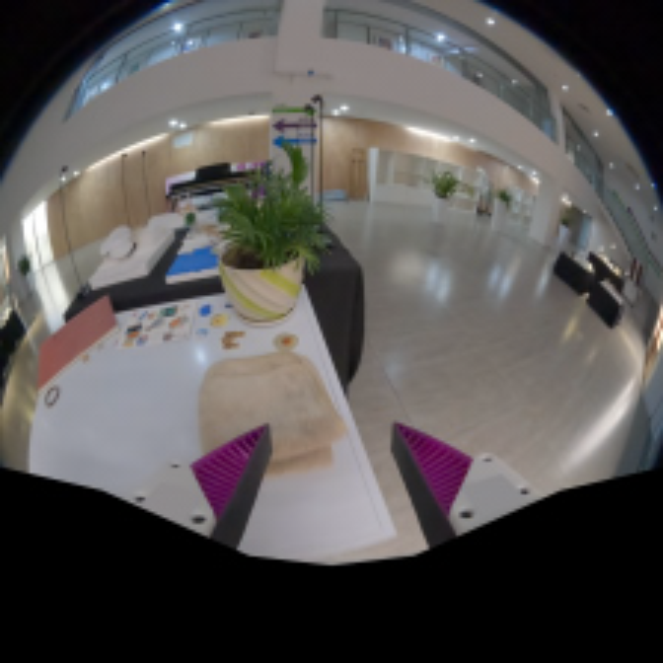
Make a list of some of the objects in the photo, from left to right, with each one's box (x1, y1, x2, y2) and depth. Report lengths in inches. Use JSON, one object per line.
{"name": "sticker sheet", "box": [118, 302, 195, 349], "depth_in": 21.1}
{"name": "blue booklet", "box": [166, 246, 219, 281], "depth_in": 31.6}
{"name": "sticker sheet", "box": [192, 299, 234, 340], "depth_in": 22.3}
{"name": "beige cloth", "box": [198, 352, 346, 474], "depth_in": 14.4}
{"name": "potted green plant", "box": [216, 142, 329, 323], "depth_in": 16.8}
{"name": "directional sign", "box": [272, 118, 317, 133], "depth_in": 99.2}
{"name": "potted green plant", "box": [429, 172, 471, 213], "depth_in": 158.0}
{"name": "potted green plant", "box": [491, 189, 512, 228], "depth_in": 177.8}

